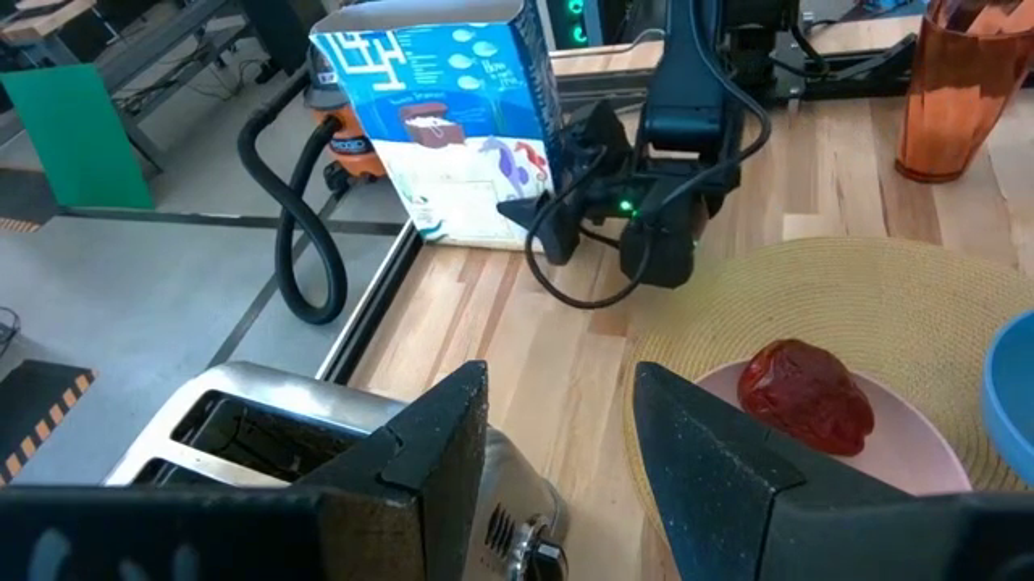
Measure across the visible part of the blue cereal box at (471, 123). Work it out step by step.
Real span: about 20.7 cm
Edge pixels: (361, 123), (561, 123)
Span in the image = 561 - 361 = 200 px
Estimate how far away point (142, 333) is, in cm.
223.2
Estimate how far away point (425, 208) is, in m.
0.612
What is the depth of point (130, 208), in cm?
300.5
